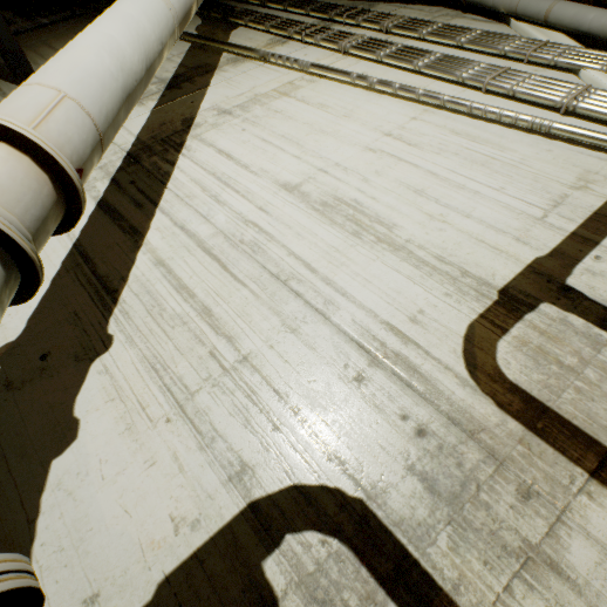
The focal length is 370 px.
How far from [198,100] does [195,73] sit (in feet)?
3.24

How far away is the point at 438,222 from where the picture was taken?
9.78ft

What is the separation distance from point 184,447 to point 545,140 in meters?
4.00

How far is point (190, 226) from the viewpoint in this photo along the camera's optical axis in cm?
320

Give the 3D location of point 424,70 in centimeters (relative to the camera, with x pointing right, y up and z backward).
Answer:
(143, 274, -466)

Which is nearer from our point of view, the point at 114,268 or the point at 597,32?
the point at 114,268

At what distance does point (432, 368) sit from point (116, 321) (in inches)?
82.4

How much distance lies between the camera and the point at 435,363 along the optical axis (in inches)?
85.3

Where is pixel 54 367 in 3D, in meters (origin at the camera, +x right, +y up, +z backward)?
(-1.61, -0.42, -2.34)

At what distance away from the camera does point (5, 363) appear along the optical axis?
239 cm

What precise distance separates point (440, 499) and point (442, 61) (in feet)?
16.1

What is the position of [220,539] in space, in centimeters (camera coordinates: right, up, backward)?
(-38, -108, -165)

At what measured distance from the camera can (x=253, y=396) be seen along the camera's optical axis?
83.0 inches

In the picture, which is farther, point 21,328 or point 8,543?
point 21,328

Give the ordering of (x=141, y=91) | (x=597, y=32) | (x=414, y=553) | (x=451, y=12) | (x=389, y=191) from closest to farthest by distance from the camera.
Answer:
1. (x=414, y=553)
2. (x=141, y=91)
3. (x=389, y=191)
4. (x=597, y=32)
5. (x=451, y=12)

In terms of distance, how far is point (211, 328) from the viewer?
246cm

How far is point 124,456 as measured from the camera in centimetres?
193

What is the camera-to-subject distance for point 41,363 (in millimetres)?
2368

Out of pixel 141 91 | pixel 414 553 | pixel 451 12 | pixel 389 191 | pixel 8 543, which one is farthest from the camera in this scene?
pixel 451 12

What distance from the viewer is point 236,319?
249 centimetres

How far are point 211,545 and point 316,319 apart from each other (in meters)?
1.38

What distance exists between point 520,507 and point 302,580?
3.32 ft

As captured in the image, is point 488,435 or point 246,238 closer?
point 488,435
